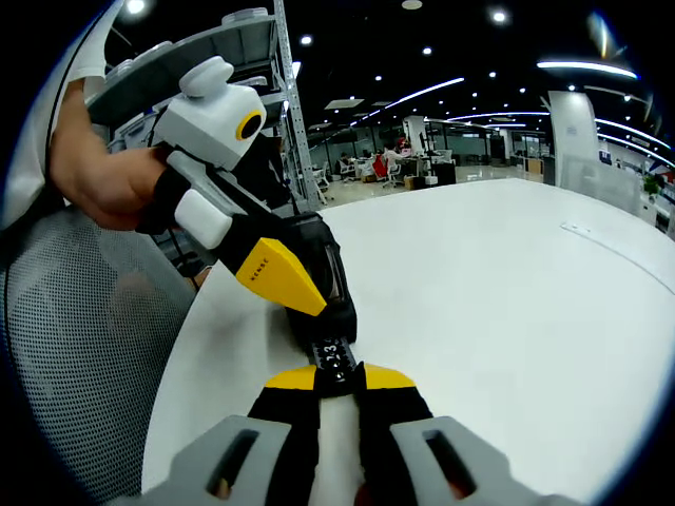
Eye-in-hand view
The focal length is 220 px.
(1) What's the distance to the blade located at x=332, y=356 from the camera position?
Solution: 0.124 meters
(2) What's the distance to the surface at x=324, y=123 from the camera position?
Solution: 5.428 meters
(3) What's the distance to the surface at x=308, y=364 from the camera position?
Solution: 0.139 meters
(4) What's the distance to the surface at x=307, y=310 from the camera position?
Solution: 0.115 meters
